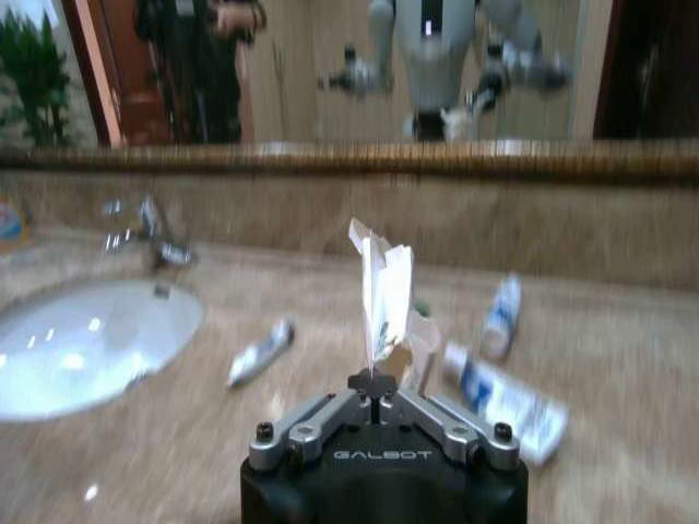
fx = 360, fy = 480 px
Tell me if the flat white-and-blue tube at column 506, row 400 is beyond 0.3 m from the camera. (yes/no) yes
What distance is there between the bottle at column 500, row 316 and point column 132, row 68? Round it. 2.47 m
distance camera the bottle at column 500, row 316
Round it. 0.49 m
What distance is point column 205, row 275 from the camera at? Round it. 0.73 m
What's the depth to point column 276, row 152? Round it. 0.73 m
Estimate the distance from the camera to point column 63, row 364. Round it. 0.55 m
